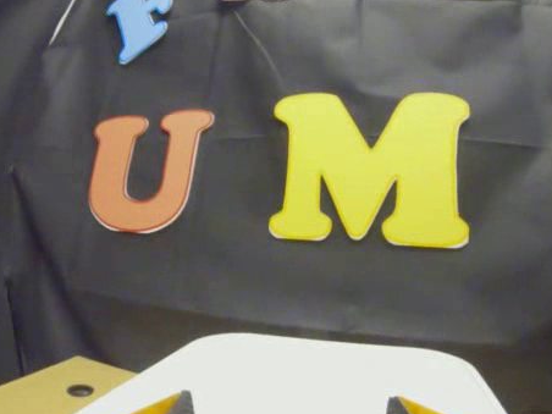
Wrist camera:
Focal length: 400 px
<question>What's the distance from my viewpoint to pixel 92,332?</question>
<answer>Roughly 81.8 cm</answer>
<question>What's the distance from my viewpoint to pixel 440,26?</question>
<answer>Roughly 64.3 cm</answer>
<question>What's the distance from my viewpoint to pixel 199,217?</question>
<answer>Roughly 75.1 cm</answer>
